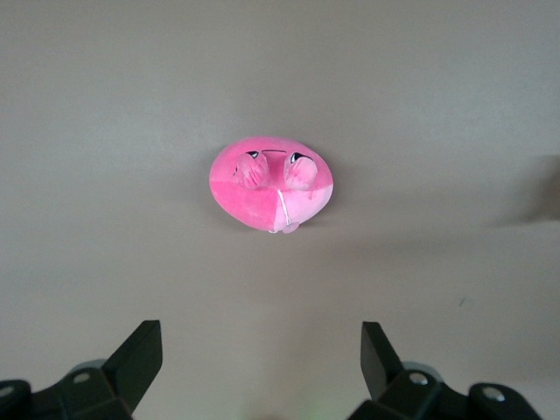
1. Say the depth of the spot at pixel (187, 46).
57.3 centimetres
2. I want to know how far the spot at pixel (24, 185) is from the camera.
61.0 centimetres
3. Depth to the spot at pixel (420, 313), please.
65.2 centimetres
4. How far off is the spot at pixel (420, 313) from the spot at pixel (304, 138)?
40.1 centimetres
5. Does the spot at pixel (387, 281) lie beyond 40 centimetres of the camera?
yes
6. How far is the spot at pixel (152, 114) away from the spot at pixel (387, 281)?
52.4 centimetres
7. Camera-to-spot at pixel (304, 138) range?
59.8 centimetres
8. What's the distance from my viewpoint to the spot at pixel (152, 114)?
59.1 centimetres
